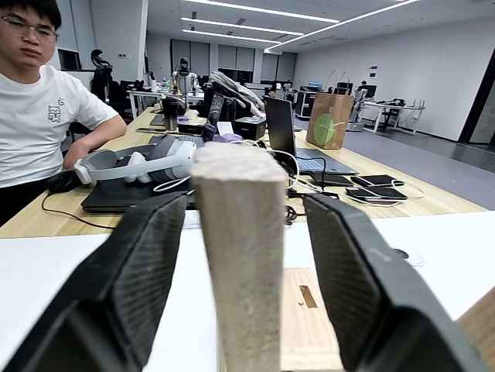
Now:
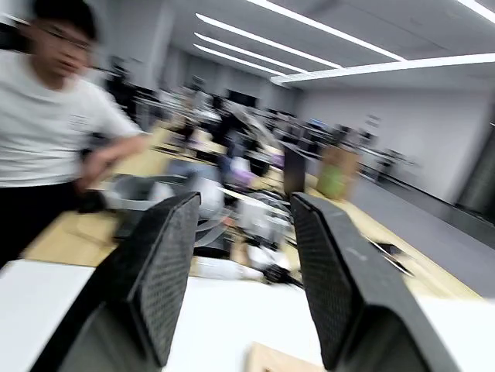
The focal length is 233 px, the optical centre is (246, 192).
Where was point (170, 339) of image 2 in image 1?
on the gripper
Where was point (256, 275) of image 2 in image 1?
hidden
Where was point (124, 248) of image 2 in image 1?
on the gripper
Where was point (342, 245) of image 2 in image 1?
on the gripper
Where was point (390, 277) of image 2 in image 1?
on the gripper
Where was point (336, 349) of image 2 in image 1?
on the gripper
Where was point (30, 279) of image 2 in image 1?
out of view
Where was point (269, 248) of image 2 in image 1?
hidden
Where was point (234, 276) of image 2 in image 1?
hidden
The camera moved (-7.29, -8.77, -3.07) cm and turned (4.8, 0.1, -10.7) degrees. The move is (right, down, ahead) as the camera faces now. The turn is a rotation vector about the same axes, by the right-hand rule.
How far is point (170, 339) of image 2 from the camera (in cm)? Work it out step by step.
Match in image 1: it moves with the camera, so can't triangulate
Depth ≈ 7.0 cm
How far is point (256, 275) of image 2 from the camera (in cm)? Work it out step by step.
Match in image 1: hidden, so can't triangulate
Depth ≈ 53.1 cm
